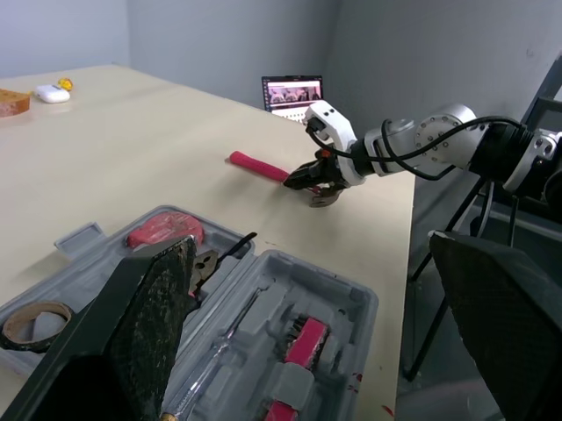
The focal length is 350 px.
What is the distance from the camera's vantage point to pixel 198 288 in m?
0.282

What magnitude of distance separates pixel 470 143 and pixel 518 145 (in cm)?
4.1

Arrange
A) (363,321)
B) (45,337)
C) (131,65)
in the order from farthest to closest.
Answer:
1. (131,65)
2. (363,321)
3. (45,337)

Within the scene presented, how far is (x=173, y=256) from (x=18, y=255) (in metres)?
0.283

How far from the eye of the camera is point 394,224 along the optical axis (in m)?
0.462

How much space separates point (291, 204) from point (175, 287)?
369 millimetres

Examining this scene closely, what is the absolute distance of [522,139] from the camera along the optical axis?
32.1 cm

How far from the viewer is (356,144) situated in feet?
1.333

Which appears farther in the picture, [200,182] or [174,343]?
[200,182]

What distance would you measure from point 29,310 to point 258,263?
0.177 m

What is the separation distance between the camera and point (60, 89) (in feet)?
1.913

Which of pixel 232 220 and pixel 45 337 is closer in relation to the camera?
pixel 45 337

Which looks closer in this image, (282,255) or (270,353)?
(270,353)

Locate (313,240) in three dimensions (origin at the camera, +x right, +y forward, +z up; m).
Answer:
(0.031, 0.395, -0.033)

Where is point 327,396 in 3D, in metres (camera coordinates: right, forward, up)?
(0.029, 0.233, -0.125)

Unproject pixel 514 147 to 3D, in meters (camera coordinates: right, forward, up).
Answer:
(0.215, 0.323, 0.061)

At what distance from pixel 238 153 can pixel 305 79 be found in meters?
0.696

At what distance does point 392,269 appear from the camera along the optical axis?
0.376m

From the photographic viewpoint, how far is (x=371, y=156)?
388mm

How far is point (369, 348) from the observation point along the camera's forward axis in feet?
0.932

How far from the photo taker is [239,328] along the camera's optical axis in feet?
0.854

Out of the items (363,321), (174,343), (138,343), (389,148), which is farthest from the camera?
(389,148)

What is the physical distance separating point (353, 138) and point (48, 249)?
1.108 feet
